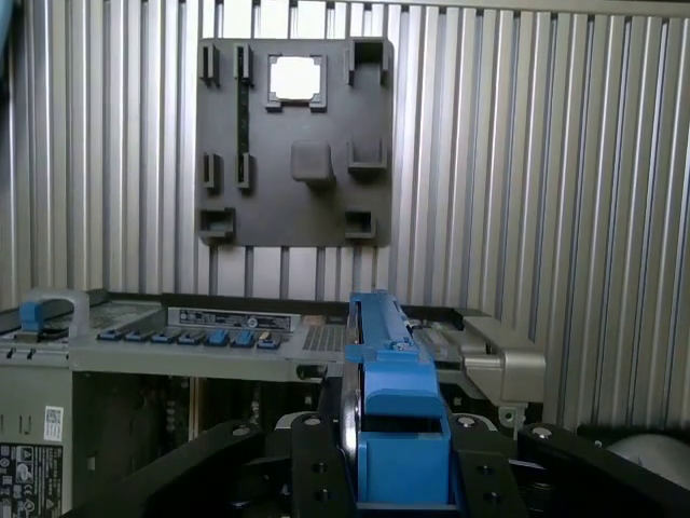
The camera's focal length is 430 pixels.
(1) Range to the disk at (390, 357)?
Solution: 12.1 cm
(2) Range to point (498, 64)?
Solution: 45.9 cm
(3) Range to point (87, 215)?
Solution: 45.9 cm
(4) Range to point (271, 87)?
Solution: 43.9 cm
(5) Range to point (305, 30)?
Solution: 45.4 cm
